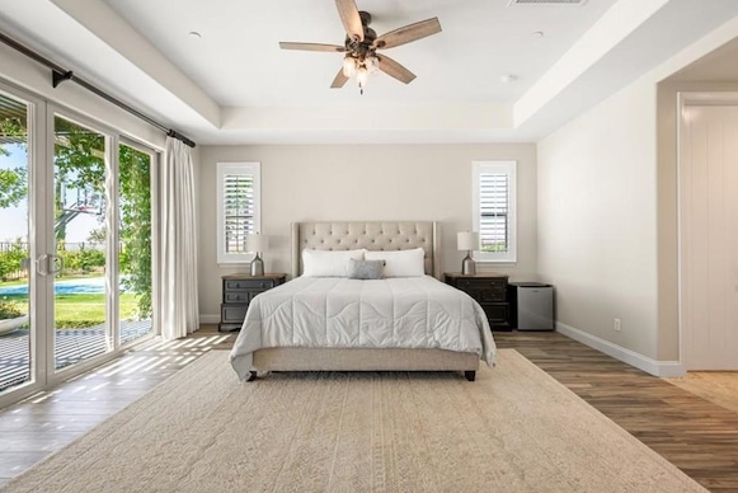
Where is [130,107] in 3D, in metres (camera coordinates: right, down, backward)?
(-2.48, -1.45, -3.99)

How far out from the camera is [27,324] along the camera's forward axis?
297 cm

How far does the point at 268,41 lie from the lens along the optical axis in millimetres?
3412

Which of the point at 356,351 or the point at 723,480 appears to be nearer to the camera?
the point at 723,480

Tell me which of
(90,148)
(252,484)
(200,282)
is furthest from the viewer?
(200,282)

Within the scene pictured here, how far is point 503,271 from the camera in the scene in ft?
18.8

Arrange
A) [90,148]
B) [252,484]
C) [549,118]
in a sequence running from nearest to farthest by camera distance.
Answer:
[252,484]
[90,148]
[549,118]

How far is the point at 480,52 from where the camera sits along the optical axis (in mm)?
3642

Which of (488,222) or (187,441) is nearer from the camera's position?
(187,441)

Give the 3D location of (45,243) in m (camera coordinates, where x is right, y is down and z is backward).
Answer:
(-2.62, -0.02, -3.10)

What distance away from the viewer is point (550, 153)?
533cm

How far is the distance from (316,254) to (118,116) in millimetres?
2651

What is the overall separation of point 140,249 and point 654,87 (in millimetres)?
5583

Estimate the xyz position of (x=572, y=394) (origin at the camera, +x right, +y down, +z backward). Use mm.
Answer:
(1546, 1126, -2922)

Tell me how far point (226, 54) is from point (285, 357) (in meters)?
2.87

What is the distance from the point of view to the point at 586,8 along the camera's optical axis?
2936 millimetres

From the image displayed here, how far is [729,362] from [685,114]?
2.28 m

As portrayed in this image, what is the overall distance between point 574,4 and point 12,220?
4.50m

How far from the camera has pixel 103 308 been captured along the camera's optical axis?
395 cm

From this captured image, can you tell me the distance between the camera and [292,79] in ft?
13.8

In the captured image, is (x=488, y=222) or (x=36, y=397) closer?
(x=36, y=397)

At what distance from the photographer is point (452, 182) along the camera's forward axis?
226 inches

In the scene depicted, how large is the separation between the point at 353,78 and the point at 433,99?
3.89 feet
